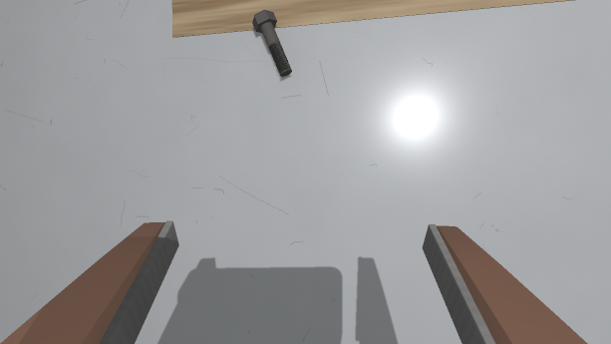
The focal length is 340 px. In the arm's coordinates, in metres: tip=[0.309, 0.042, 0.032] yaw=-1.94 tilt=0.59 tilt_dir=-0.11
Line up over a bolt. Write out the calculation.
Bolt: pixel (267, 27)
Where the gripper would land: (332, 207)
Offset right in the picture ≈ -0.039 m
Offset up in the picture ≈ 0.106 m
Picture right, in the arm's axes = (cos(yaw), sin(yaw)) = (cos(-1.94), sin(-1.94)) = (-0.361, -0.933)
Picture up, in the arm's axes = (-sin(yaw), cos(yaw)) = (0.933, -0.361)
Move = offset right * picture right + offset up * picture up = -0.039 * (-0.361, -0.933) + 0.106 * (0.933, -0.361) = (0.113, -0.002) m
Target = tip + move = (0.309, 0.042) + (0.113, -0.002) = (0.422, 0.040) m
Distance to move = sqrt(0.113^2 + (-0.002)^2) = 0.113 m
Lined up to begin with (within 0.02 m)? 0.113 >= 0.02, so no
